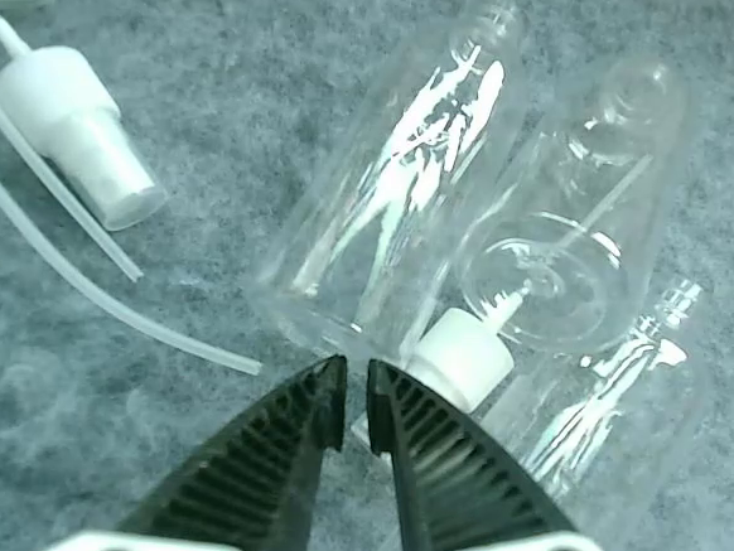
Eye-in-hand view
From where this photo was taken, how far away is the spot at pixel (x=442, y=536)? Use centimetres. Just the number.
7.9
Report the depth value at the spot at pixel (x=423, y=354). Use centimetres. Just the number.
13.8
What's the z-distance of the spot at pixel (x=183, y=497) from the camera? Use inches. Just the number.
3.3
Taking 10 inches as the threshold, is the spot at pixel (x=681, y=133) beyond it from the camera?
Nope
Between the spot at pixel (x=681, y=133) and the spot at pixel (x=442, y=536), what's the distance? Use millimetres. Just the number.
173
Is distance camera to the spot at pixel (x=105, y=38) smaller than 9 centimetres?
Nope
